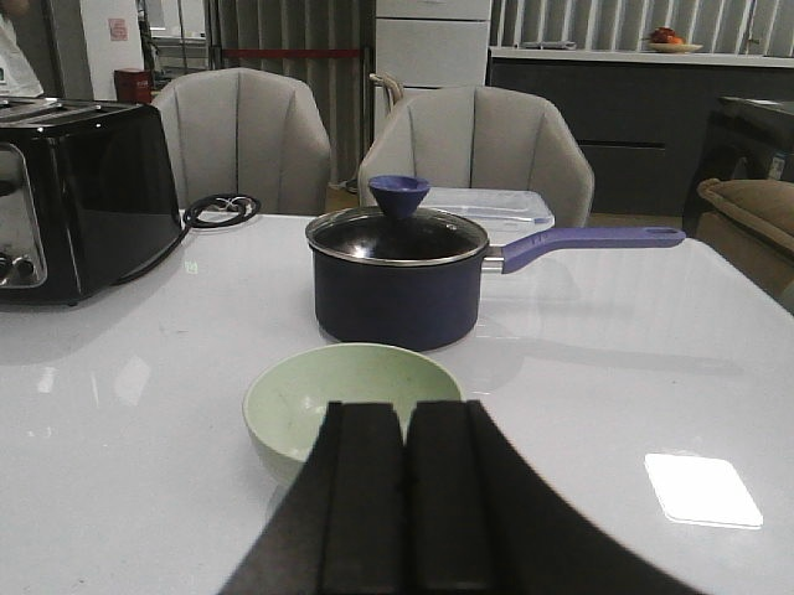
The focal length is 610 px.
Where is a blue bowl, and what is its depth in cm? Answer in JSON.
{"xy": [398, 195], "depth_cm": 54.4}
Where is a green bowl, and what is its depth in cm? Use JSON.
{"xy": [285, 402], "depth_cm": 42.5}
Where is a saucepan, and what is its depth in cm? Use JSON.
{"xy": [395, 275], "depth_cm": 50.9}
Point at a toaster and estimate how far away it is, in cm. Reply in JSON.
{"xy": [89, 211], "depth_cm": 60.0}
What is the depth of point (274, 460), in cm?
33.8
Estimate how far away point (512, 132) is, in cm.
130.6
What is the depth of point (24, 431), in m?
0.431
